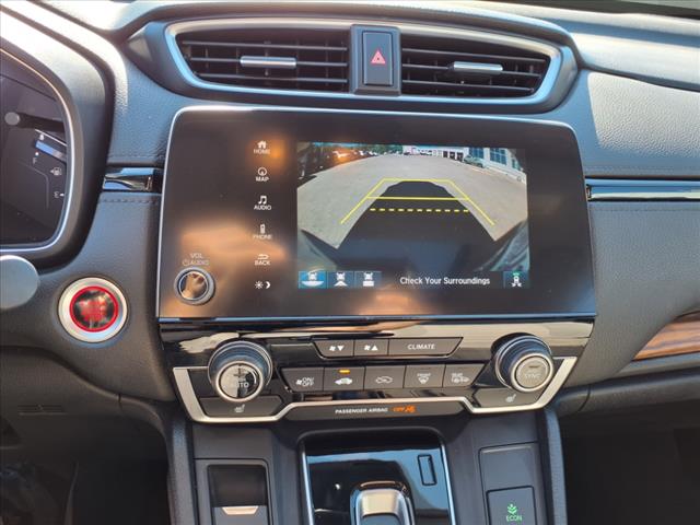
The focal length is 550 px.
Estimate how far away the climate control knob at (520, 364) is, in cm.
35.7
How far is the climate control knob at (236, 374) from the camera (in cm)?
34.6
